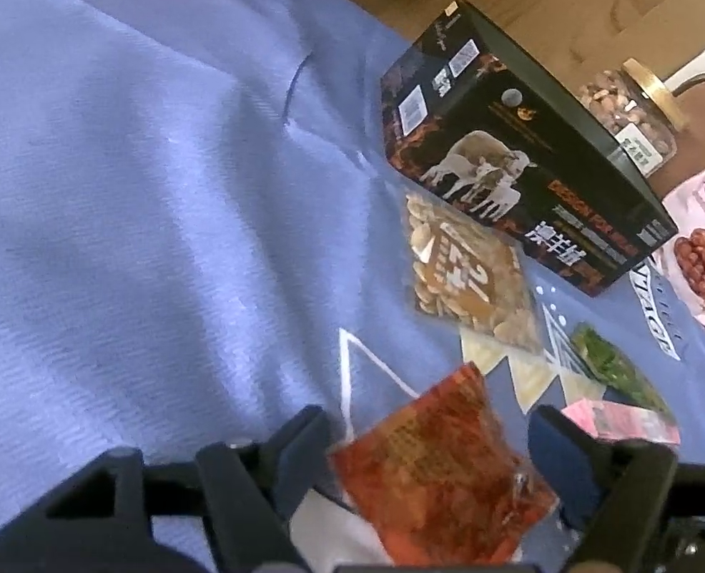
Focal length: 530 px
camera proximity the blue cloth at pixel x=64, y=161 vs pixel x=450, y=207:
blue cloth at pixel x=64, y=161
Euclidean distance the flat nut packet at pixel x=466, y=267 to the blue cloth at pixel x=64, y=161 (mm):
182
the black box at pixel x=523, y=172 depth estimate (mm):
287
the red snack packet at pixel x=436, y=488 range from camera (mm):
149
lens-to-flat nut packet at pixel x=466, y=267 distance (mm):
252
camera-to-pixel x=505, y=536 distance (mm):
148
